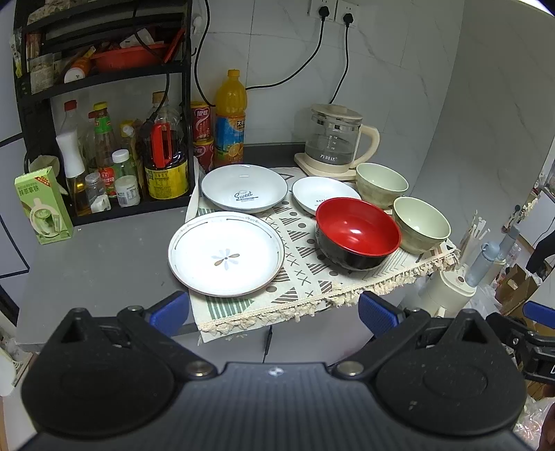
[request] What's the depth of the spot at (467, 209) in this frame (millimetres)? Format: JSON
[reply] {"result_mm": 1000}
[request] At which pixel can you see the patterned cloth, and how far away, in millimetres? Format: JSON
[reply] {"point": [305, 278], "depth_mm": 451}
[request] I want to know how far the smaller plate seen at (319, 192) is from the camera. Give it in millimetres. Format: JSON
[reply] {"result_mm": 674}
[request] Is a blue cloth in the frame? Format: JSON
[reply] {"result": false}
